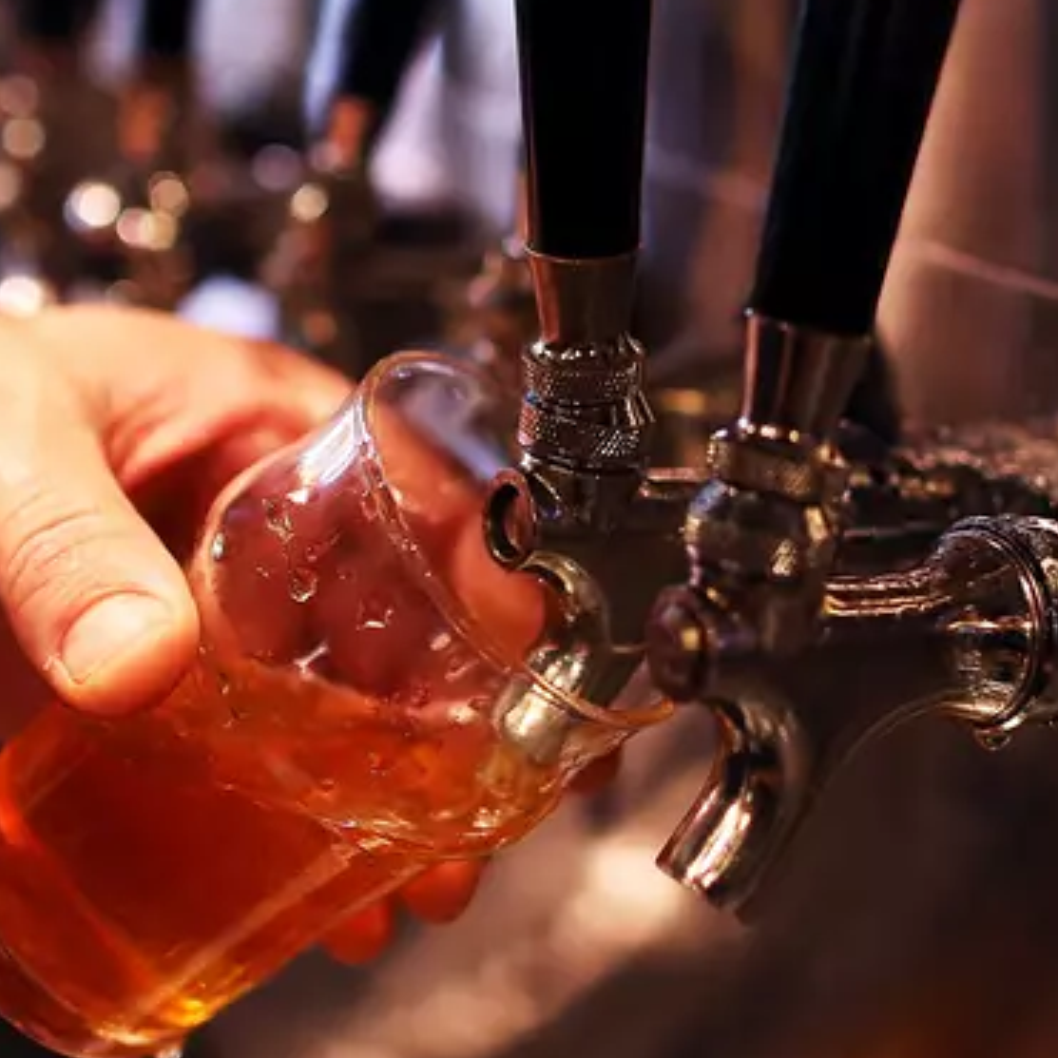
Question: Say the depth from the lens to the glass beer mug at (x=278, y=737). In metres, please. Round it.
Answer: ~0.48 metres

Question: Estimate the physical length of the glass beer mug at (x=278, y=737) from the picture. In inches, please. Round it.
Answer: ~5 inches

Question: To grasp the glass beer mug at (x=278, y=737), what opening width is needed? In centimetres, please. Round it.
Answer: ~6 centimetres

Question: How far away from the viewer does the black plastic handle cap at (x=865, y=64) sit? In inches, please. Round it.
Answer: ~17 inches

